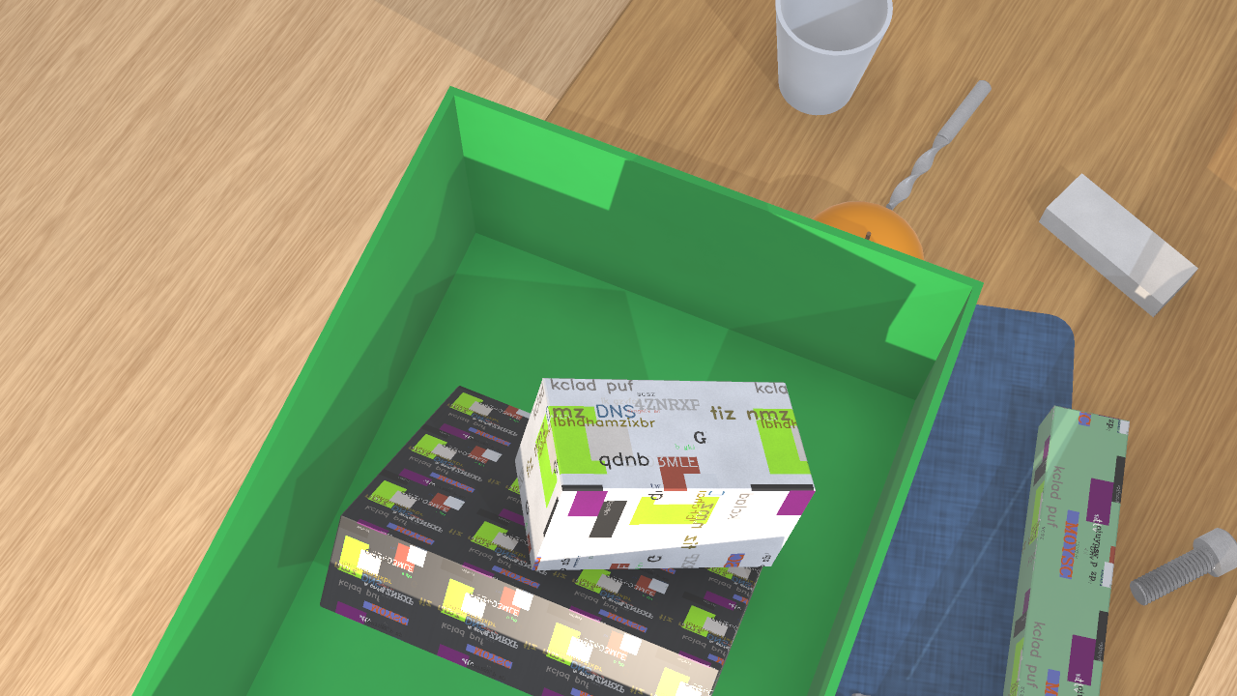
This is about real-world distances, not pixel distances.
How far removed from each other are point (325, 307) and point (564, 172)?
1.063m

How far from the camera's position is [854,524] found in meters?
0.972

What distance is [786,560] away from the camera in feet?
3.160

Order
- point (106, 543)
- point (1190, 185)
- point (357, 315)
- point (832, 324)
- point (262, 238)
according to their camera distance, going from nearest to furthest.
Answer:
point (357, 315) < point (832, 324) < point (1190, 185) < point (106, 543) < point (262, 238)

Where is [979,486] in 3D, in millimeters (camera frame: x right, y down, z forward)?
(214, 82, 984)

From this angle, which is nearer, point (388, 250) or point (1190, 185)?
point (388, 250)

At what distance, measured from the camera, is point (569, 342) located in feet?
3.324

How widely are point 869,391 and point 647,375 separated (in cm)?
13.4

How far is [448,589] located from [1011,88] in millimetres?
525

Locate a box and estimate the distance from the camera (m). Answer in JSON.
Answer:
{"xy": [484, 594], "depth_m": 0.808}

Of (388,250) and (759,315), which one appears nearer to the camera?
(388,250)

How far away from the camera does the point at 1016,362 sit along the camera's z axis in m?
1.015

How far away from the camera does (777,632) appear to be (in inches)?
37.29

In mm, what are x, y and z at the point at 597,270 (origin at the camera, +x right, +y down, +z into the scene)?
(-13, -48, 1017)

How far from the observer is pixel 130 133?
2.015 m

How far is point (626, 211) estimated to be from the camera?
0.928 meters

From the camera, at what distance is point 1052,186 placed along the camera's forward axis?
3.481ft

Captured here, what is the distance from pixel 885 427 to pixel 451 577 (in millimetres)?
311
